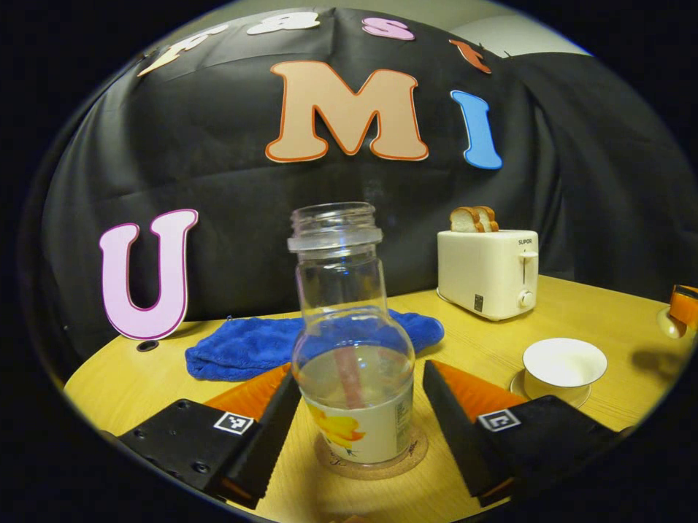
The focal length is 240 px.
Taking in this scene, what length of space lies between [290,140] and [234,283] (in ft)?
1.272

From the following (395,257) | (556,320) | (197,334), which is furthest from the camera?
(395,257)

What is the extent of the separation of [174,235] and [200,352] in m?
0.340

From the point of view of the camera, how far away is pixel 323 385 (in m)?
0.087

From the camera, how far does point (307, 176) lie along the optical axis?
19.01 inches

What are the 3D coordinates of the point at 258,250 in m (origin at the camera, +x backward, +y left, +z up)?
(-0.507, 0.206, 0.029)

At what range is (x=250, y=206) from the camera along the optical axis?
476mm

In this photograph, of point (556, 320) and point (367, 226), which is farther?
point (556, 320)

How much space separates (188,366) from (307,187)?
17.74 inches

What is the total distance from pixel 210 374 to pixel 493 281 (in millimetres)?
485

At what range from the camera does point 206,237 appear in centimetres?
46.8

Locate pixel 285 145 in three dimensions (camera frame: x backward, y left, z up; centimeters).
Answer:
(-43.3, 13.9, 28.1)

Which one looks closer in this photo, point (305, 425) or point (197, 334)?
point (305, 425)

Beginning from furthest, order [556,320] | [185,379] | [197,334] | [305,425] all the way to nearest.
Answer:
[197,334], [556,320], [185,379], [305,425]

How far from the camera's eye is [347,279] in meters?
0.089

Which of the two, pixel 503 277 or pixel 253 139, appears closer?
pixel 503 277

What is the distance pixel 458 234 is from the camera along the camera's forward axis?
18.18 inches

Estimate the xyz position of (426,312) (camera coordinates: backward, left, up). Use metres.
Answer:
(-0.466, -0.164, -0.123)

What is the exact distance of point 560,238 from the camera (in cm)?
69.9

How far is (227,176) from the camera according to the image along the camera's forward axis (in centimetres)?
44.6

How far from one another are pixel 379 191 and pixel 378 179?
0.108 ft

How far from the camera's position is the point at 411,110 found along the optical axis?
1.603ft

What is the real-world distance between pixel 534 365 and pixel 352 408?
7.01 inches
